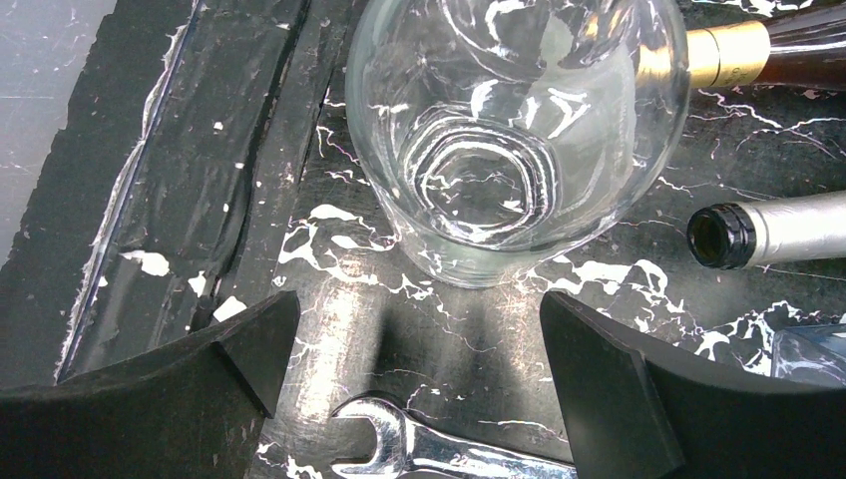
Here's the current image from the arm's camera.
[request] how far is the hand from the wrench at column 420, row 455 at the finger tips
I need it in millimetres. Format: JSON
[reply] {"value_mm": 119}
